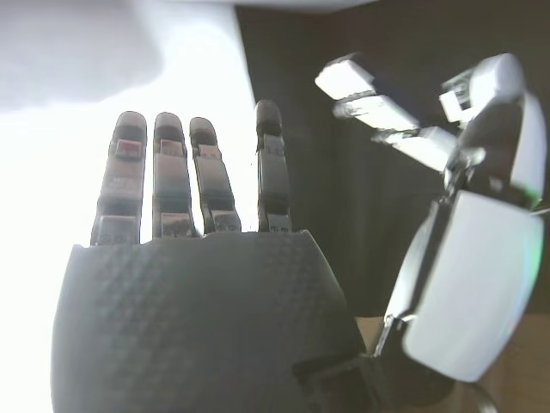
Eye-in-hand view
At what distance from the camera does the spot at pixel <157, 99> appear?
about 48.6 cm
Is the spot at pixel <309, 82> nearer than 140 cm to the camera or not? Yes or no?
yes
Checking: how far is the spot at pixel <38, 335> from my camera right now?
about 38.5 cm
Check which of the spot at pixel <8, 188> and the spot at pixel <166, 56> is farther from the camera.
the spot at pixel <166, 56>
